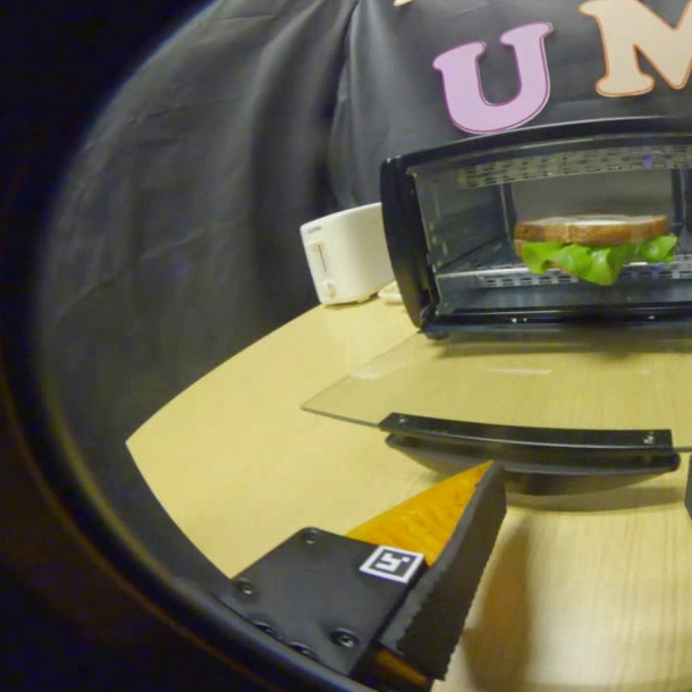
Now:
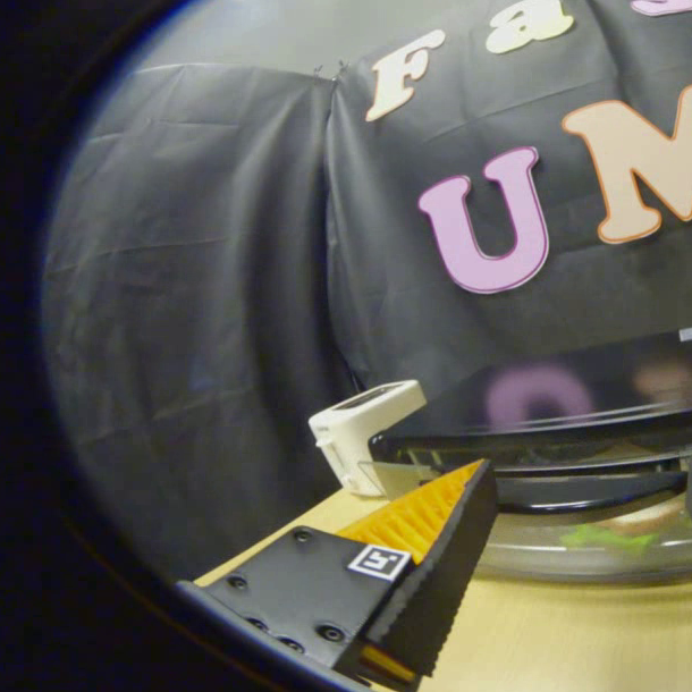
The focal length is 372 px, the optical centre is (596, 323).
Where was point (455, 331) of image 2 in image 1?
hidden
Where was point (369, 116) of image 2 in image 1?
[397, 2]
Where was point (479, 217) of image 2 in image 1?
[488, 72]
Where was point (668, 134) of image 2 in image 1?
[672, 25]
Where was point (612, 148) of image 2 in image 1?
[620, 28]
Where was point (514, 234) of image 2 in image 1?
[518, 85]
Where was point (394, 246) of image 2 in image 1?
[402, 99]
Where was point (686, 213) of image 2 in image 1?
[678, 83]
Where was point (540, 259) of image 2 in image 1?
[539, 106]
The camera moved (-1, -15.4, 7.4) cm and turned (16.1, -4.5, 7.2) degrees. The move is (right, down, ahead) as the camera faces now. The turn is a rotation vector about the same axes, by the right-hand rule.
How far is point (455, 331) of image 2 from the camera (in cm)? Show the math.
Match in image 1: hidden, so can't triangulate
Depth by eye ~ 75.1 cm
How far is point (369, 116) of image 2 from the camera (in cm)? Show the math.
Match in image 1: (397, 2)
Lens distortion: too large to triangulate
Depth by eye ~ 72.8 cm
